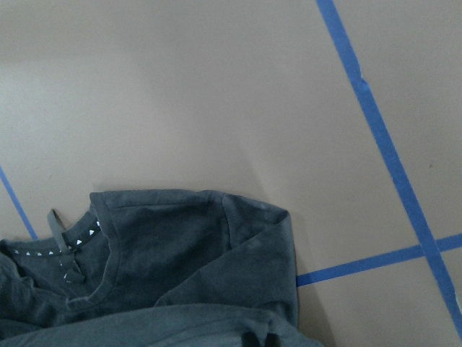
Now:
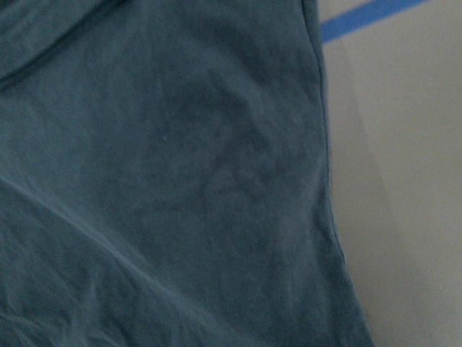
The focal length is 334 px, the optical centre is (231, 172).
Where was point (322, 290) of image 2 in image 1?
out of view
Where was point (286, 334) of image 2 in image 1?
out of view
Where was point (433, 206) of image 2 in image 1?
out of view
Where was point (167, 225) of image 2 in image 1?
out of view
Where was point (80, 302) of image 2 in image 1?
out of view
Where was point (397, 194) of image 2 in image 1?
out of view
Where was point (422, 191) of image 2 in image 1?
out of view
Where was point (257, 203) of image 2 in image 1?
out of view
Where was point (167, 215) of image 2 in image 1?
out of view
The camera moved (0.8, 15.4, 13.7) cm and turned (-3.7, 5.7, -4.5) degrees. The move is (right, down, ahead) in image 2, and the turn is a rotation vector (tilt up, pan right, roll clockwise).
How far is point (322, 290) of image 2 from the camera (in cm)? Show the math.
In image 1: out of view, so can't triangulate
Estimated depth ≈ 18.8 cm
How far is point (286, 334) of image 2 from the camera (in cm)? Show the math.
In image 1: out of view, so can't triangulate
Estimated depth ≈ 18.9 cm
